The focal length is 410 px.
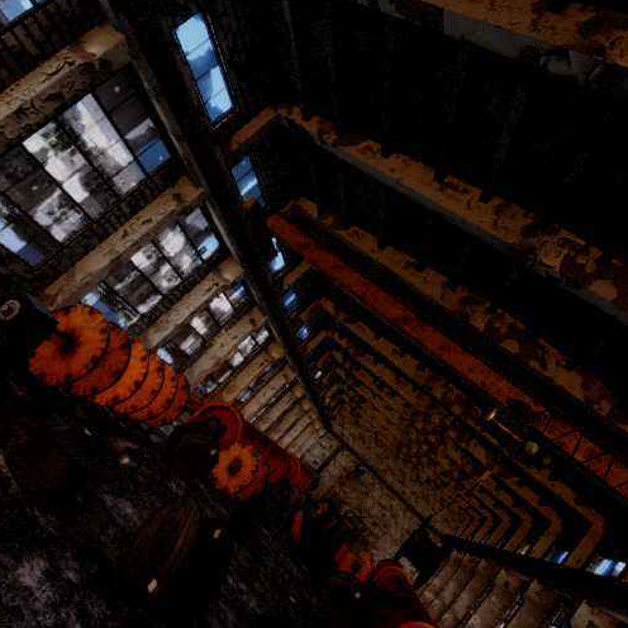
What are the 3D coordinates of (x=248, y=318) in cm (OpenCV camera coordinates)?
(-333, 26, 2019)

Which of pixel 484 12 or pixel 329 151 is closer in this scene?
pixel 484 12

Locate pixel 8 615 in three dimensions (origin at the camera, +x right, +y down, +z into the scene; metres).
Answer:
(-3.09, 3.05, 3.81)

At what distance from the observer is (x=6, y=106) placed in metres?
7.75

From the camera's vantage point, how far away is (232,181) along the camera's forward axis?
12.9 meters

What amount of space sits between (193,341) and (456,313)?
43.9 metres

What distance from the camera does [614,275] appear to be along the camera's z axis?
30.9ft

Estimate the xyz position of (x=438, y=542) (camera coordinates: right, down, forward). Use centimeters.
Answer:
(1269, 2358, 4184)

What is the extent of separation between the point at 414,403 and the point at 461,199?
1803 centimetres

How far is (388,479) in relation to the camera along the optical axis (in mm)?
45372

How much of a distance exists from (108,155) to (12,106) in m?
25.4

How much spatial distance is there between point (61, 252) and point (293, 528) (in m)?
15.0

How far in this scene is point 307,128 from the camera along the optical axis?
1276 cm

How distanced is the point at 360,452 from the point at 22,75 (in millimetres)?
45556

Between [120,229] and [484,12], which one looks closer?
[484,12]

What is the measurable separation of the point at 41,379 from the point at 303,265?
568 inches

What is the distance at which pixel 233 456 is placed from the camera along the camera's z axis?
1508 cm

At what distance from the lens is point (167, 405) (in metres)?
11.5

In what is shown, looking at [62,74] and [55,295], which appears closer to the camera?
[62,74]

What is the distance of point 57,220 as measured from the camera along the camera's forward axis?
40.3 m

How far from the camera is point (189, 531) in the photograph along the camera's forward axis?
5.62 meters

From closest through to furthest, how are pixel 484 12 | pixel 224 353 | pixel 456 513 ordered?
pixel 484 12, pixel 224 353, pixel 456 513

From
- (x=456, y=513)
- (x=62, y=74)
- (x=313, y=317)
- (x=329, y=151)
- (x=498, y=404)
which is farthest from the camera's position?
(x=456, y=513)
